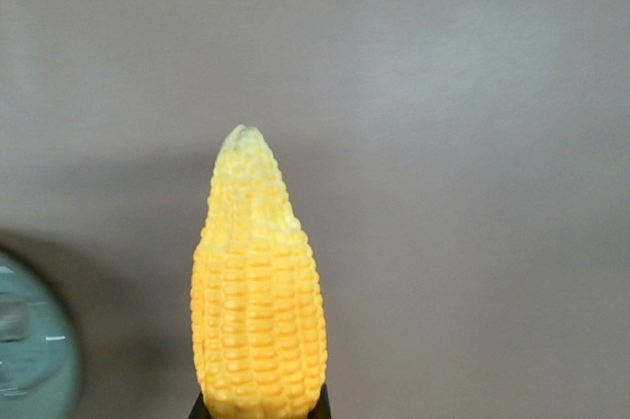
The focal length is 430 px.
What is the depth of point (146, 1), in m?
0.34
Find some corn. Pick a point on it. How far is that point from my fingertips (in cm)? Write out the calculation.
Where the fingertips would meet: at (265, 402), depth ≈ 16.4 cm
Corn: at (258, 304), depth ≈ 12.3 cm
Forward = object depth − fingertip depth = 12.3 − 16.4 = -4.1 cm
Right of the fingertips ≈ 0.1 cm
Down from the fingertips ≈ -4.3 cm
Straight-line distance = √(forward² + right² + down²) = √((-4.1)² + 0.1² + (-4.3)²) = 5.9 cm
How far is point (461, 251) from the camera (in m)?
0.39
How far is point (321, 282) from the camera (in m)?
0.40
